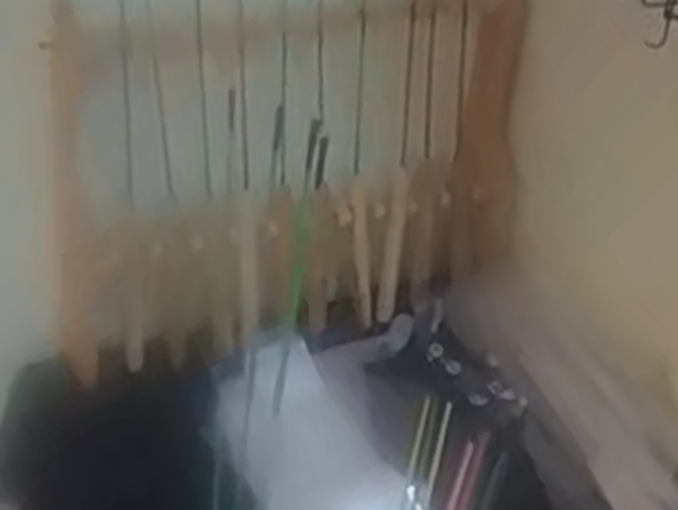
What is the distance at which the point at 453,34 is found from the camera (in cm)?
120.6

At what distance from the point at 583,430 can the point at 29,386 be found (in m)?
0.57

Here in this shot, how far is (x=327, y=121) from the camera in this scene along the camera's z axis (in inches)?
45.87

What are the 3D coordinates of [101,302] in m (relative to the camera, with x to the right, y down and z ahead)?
(-0.238, 0.048, 1.119)

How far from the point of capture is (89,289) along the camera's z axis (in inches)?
43.45

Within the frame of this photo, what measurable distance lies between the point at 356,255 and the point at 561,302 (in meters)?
0.23

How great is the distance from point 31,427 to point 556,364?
57.1 cm

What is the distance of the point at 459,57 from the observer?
122.3cm

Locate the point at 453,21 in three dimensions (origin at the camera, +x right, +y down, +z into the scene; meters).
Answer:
(0.121, -0.246, 1.198)

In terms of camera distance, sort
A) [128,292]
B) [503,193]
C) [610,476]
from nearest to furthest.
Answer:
[610,476] < [128,292] < [503,193]

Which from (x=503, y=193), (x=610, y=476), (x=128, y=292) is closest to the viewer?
(x=610, y=476)

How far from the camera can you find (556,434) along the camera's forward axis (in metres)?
1.05

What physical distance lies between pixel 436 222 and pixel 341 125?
5.98 inches

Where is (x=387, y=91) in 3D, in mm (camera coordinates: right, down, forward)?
(51, -172, 1196)

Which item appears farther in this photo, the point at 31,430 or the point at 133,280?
the point at 31,430

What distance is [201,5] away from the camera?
1047mm

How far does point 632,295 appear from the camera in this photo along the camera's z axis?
104.5cm

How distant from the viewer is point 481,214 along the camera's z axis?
4.137 ft

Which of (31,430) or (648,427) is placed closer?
(648,427)

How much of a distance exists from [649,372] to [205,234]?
0.45 m

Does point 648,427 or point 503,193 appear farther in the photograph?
point 503,193

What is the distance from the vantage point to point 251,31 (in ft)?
3.58

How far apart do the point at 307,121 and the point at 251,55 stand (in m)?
0.09
